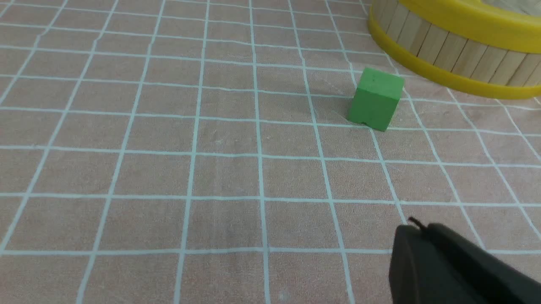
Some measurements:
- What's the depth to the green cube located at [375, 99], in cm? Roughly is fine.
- Close to 30 centimetres.
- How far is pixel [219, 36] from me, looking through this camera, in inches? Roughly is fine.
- 15 inches.
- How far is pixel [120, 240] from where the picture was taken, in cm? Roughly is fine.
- Somewhere near 22 centimetres.
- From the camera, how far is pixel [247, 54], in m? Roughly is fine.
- Looks like 0.37 metres.
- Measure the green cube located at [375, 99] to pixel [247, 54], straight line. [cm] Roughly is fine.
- Around 14 centimetres, point to point.
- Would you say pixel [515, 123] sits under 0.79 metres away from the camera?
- Yes.
